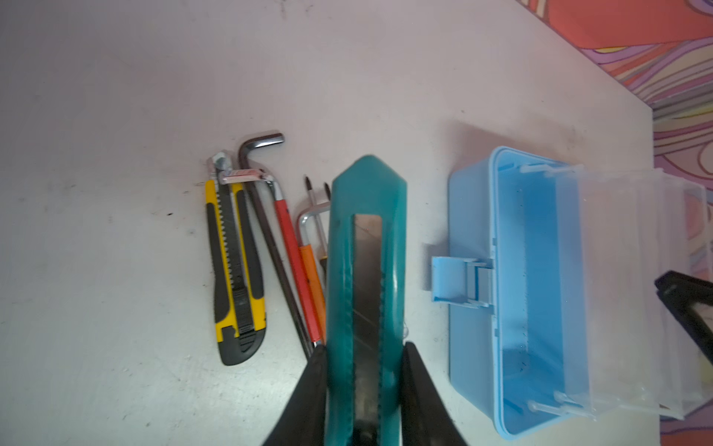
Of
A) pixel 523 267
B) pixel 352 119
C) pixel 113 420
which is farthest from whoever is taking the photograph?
pixel 523 267

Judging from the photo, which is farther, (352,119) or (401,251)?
(352,119)

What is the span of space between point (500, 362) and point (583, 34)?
603 mm

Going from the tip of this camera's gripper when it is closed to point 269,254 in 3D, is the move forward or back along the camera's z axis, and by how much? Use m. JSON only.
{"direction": "forward", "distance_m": 0.135}

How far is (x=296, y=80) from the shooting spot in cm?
25.5

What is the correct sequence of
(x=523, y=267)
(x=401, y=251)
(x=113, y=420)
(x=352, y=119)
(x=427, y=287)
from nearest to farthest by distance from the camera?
(x=401, y=251)
(x=113, y=420)
(x=352, y=119)
(x=427, y=287)
(x=523, y=267)

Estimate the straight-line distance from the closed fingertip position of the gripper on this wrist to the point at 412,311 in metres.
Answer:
0.208

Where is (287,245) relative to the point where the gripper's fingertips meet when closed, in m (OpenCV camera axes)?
(-0.067, -0.027, 0.139)

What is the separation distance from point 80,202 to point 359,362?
23.9 cm

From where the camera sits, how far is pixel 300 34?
26.0cm

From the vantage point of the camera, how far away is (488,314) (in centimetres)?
24.6

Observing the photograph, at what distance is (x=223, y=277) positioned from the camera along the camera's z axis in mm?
202

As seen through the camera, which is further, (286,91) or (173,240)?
(286,91)

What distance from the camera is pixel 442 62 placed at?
335mm

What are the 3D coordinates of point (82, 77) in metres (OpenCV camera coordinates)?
(-0.212, -0.100, 0.190)

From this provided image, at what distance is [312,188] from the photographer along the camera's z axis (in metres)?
0.252

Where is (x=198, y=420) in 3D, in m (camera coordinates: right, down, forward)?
(-0.131, 0.153, 0.201)

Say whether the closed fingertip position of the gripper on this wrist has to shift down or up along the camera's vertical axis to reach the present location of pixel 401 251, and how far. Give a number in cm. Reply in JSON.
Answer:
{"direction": "up", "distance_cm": 4.1}

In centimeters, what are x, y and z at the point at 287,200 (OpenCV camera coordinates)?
(-7.0, -1.6, 24.2)

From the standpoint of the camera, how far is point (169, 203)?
0.205 m

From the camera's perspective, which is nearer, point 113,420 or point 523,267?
point 113,420

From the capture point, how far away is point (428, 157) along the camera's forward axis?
31.3cm

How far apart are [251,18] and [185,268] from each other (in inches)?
8.94

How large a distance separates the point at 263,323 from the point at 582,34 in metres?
0.714

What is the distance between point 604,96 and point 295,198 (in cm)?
64.7

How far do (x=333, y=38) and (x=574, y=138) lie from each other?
0.450 metres

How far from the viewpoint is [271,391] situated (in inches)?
8.80
